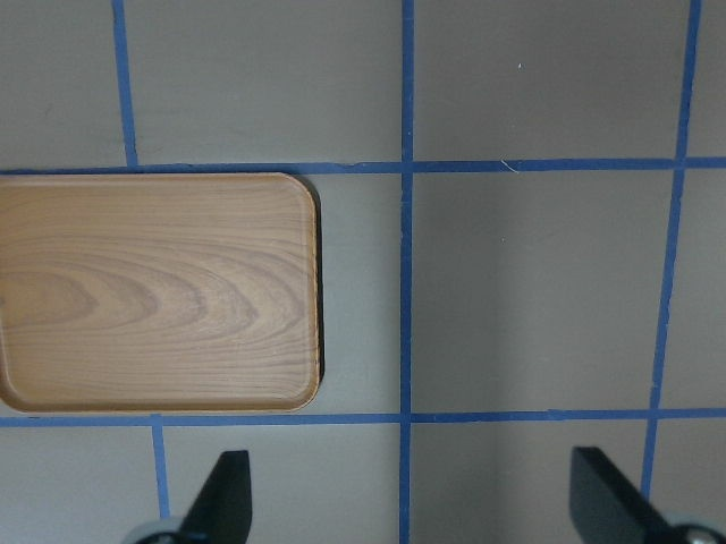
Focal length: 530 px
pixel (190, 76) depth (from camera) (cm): 45
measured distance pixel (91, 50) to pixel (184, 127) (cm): 10
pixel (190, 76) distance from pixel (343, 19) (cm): 14
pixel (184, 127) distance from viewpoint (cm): 46
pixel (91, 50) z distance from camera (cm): 45
